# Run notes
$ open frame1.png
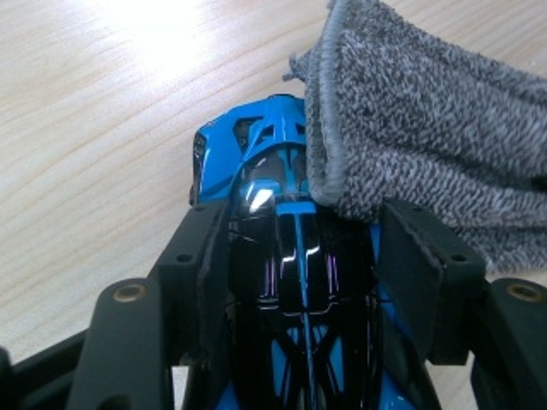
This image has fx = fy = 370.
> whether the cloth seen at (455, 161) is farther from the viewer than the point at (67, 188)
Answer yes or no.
No
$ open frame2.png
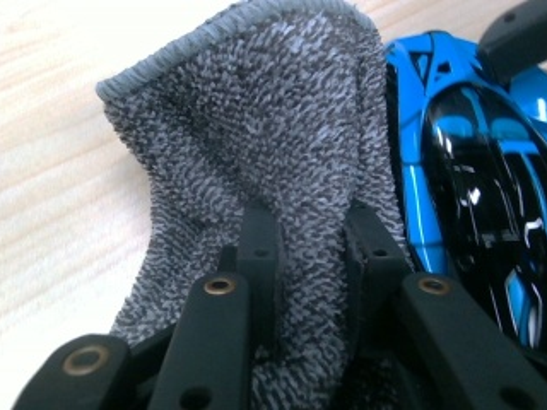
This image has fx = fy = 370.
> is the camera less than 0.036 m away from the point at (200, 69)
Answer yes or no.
No
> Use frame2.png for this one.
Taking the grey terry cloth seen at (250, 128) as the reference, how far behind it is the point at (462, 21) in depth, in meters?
0.084
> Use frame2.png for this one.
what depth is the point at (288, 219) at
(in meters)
0.083
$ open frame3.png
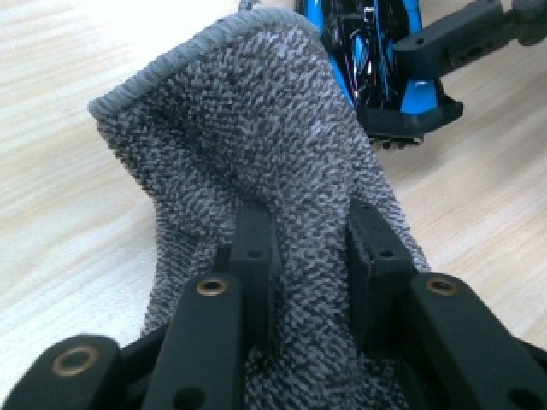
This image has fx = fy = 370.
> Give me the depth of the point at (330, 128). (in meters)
0.080
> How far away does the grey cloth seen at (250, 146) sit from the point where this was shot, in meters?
0.081
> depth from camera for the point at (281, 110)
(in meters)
0.078
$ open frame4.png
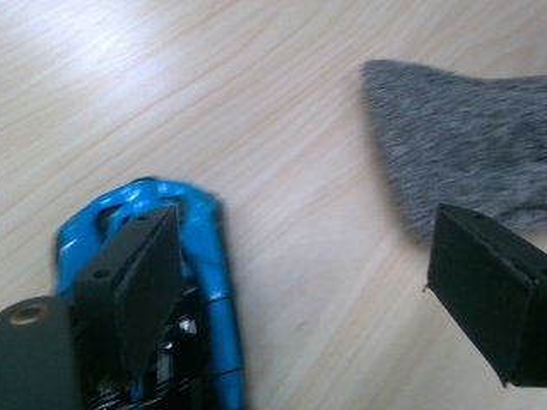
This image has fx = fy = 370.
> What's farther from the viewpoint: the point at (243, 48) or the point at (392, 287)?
point at (243, 48)
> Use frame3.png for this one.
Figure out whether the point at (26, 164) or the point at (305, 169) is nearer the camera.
point at (305, 169)
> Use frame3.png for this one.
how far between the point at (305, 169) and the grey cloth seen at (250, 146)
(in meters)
0.013
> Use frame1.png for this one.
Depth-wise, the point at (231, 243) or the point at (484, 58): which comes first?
point at (231, 243)
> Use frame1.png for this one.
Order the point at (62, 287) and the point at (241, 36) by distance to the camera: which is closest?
point at (62, 287)
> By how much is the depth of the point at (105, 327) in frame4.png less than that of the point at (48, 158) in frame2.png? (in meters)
0.058
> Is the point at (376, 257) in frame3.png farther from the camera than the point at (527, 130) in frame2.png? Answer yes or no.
No
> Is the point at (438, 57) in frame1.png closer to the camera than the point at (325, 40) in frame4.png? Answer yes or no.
Yes
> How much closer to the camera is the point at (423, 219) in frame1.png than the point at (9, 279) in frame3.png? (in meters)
0.057
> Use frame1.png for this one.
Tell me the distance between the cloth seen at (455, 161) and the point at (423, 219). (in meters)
0.044
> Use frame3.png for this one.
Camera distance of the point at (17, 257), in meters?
0.143
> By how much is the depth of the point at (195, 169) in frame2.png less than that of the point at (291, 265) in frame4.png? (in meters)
0.075
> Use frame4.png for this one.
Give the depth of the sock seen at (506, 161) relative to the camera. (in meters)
0.170
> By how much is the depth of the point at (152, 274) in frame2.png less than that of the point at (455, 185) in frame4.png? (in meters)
0.076
